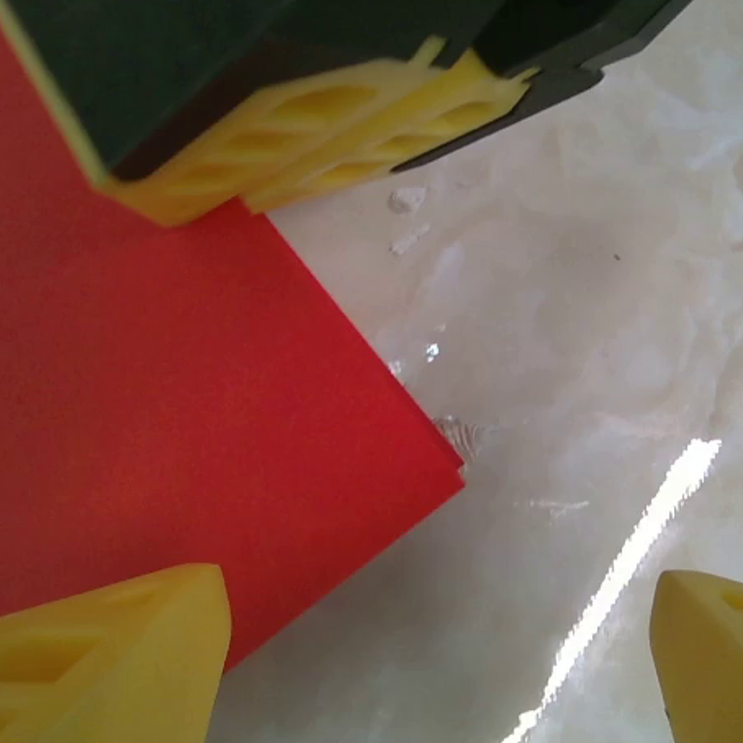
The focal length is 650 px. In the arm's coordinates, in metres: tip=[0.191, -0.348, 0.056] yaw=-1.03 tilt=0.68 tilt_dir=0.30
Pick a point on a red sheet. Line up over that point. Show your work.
Red sheet: pixel (117, 460)
Going straight down, the gripper lands at: (401, 566)
Offset right in the picture ≈ -0.054 m
Offset up in the picture ≈ 0.021 m
Picture right, in the arm's axes = (cos(yaw), sin(yaw)) = (cos(-1.03), sin(-1.03)) = (0.515, -0.857)
Picture up, in the arm's axes = (-sin(yaw), cos(yaw)) = (0.857, 0.515)
Move = offset right × picture right + offset up × picture up = -0.054 × (0.515, -0.857) + 0.021 × (0.857, 0.515) = (-0.010, 0.057) m
Goal = tip + move = (0.191, -0.348) + (-0.010, 0.057) = (0.181, -0.291) m
Length of the move = √((-0.010)² + 0.057²) = 0.058 m
Lined up before the move (within 0.02 m)? 0.058 ≥ 0.02, so no
